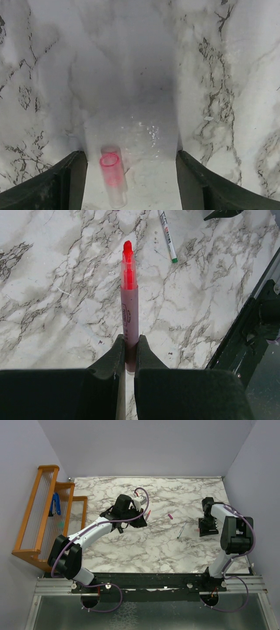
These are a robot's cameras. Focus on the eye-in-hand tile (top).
[request] Test: the pale pink cap near column 113, row 177 width greater than 30 mm? (yes/no)
[reply] no
